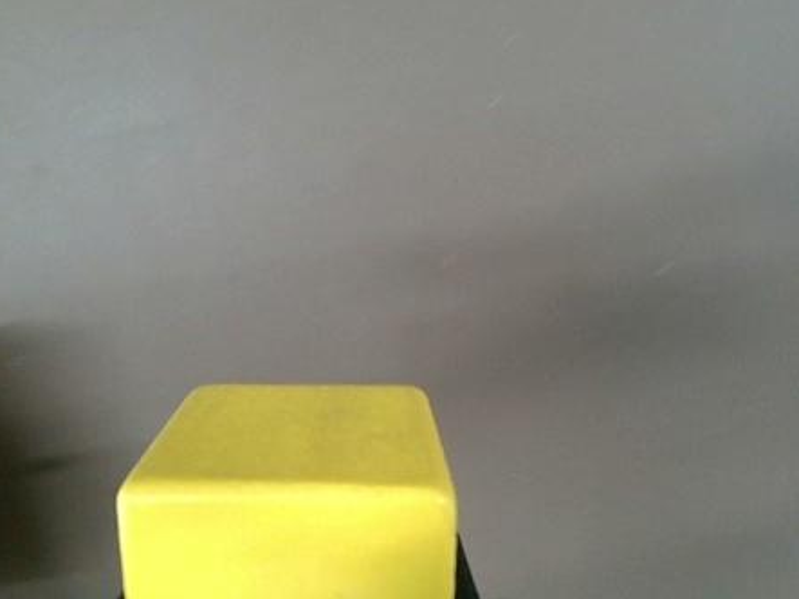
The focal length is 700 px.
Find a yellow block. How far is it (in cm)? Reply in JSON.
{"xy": [287, 515], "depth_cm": 10.2}
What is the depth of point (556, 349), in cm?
43.4
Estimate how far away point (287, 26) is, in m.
0.39
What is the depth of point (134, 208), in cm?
41.7
